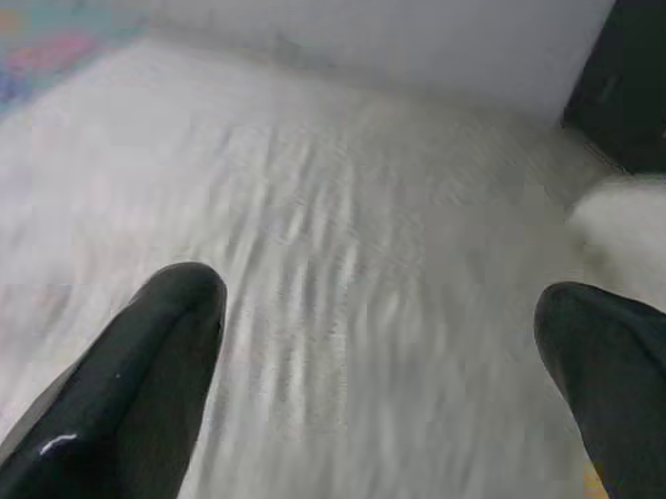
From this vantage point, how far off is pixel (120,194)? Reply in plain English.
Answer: I'd estimate 61.6 centimeters.
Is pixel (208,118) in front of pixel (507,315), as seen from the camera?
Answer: Nope.
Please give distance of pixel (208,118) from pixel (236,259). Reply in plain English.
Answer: Roughly 41.6 centimeters in a straight line.
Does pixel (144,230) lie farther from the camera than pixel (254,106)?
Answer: Nope.
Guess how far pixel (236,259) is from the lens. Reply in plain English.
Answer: The depth is 55.7 centimeters.
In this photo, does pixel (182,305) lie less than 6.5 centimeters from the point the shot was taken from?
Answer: Nope.
